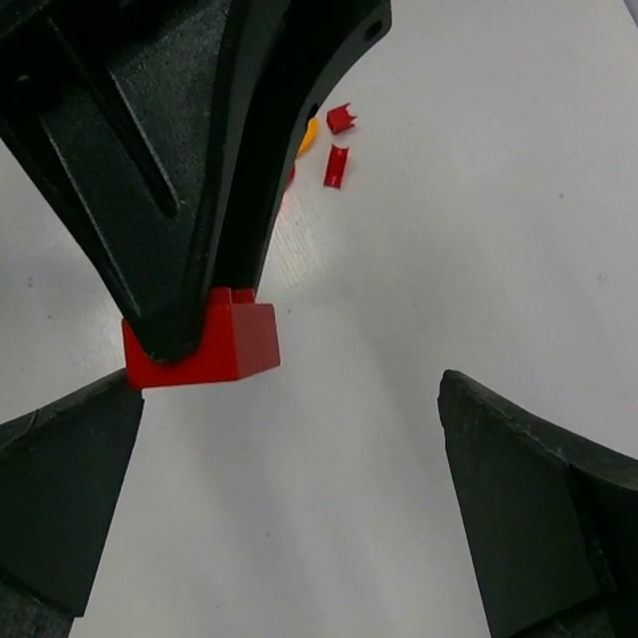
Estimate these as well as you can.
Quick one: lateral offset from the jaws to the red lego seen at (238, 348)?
Left by 12 millimeters.

